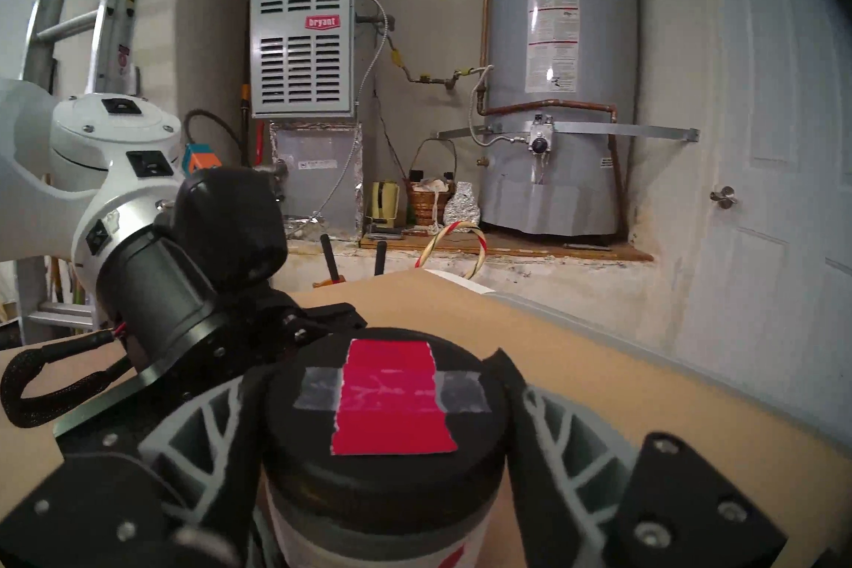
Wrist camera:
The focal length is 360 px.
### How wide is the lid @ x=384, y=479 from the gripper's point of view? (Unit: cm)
Approx. 5.9 centimeters.

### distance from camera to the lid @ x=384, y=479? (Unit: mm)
Approx. 73 millimeters.

